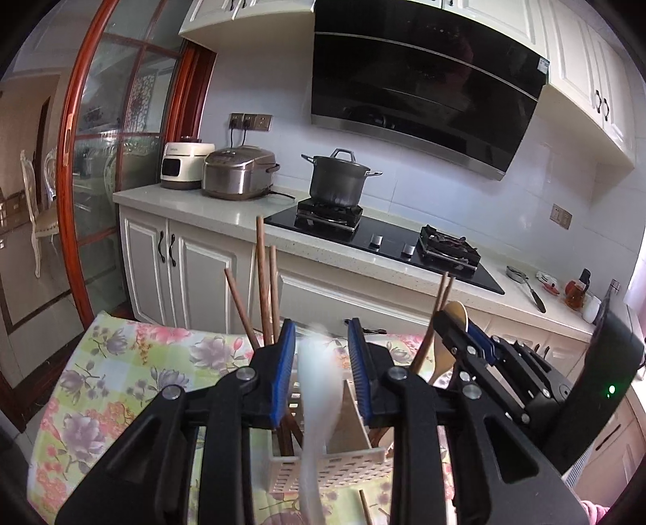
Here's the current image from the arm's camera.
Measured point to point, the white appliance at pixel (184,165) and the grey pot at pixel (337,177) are 0.687 m apart.
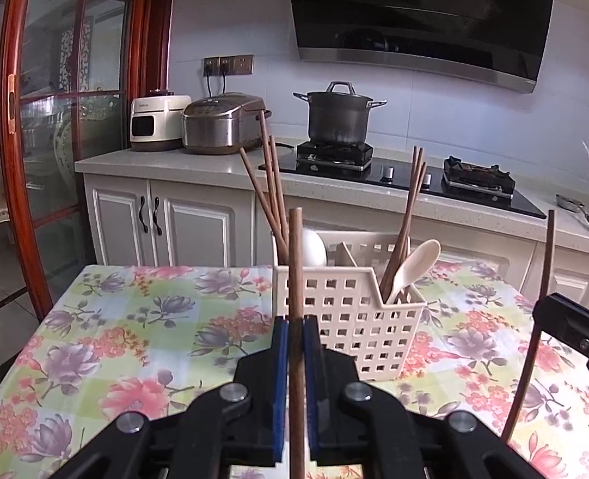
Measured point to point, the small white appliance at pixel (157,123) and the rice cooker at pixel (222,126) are 0.307 m apart.
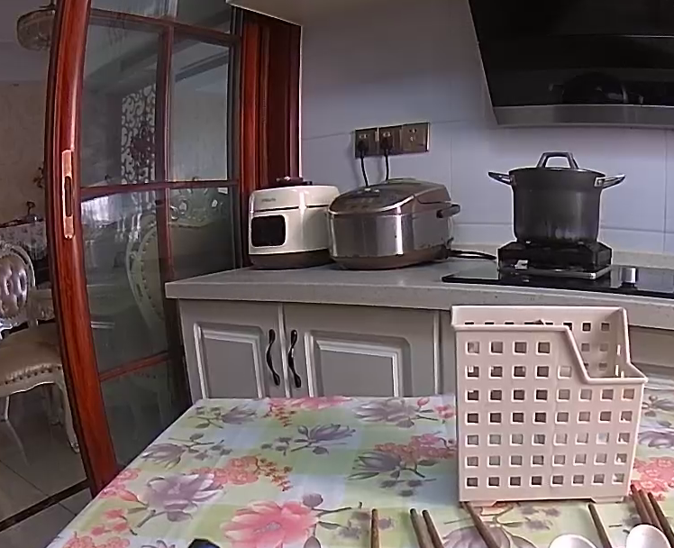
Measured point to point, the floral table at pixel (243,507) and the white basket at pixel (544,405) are 0.261 m apart.
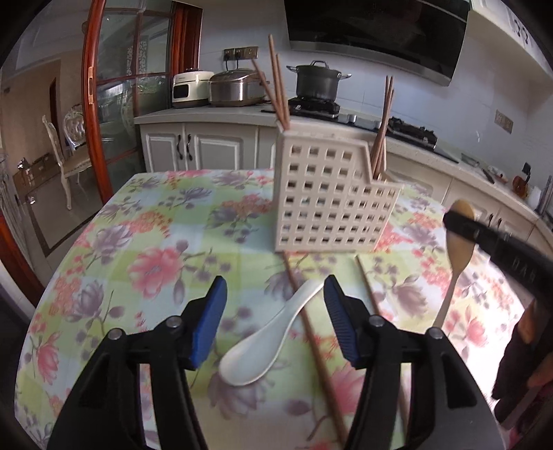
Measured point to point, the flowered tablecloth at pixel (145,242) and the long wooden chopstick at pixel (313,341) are 0.251 m apart.
